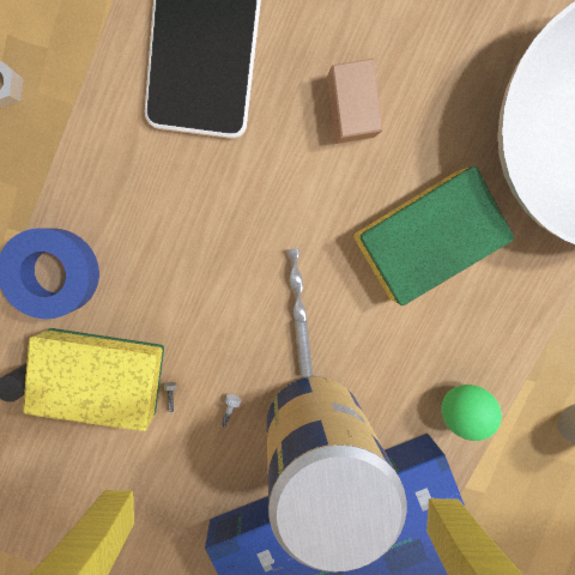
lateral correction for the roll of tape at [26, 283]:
Left
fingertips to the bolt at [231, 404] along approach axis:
18.2 cm
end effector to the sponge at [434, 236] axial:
17.2 cm
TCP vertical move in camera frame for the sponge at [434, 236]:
Up
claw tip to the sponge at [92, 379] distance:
20.7 cm
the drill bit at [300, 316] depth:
31.1 cm
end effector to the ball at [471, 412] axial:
16.4 cm
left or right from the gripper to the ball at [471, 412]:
Right
